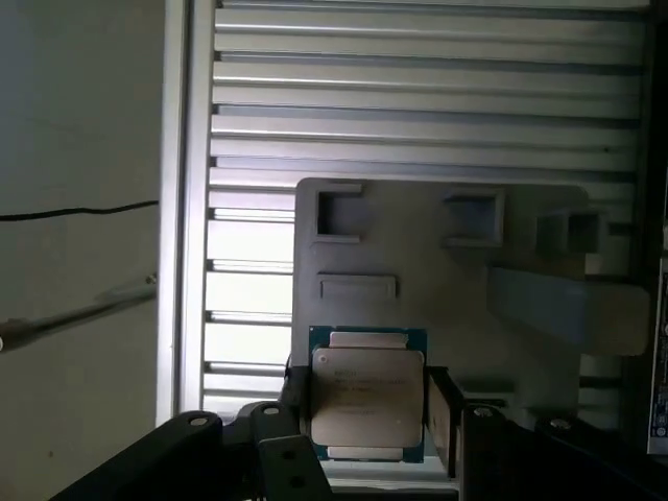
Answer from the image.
Pick the nearer of the slatted metal table seen at [418, 95] and the cpu seen at [367, 397].
Answer: The cpu.
Which is at a greater distance from the camera, pixel [272, 442] or pixel [288, 75]?
Answer: Pixel [288, 75].
What margin of depth does pixel [169, 235] have over pixel [626, 296]?
Answer: Around 14.7 centimetres.
Checking: how far is pixel [648, 96] from my camera right now?
Answer: Around 29.2 centimetres.
How much distance separates the camera from pixel [92, 392]?
Answer: Around 117.3 centimetres.
How far back from the lens is pixel [26, 85]?
Answer: Around 114.5 centimetres.
Not the pixel distance, the real one: how far is the cpu seen at [367, 397] from the slatted metal table seen at [418, 95]?
Answer: Around 23.8 centimetres.
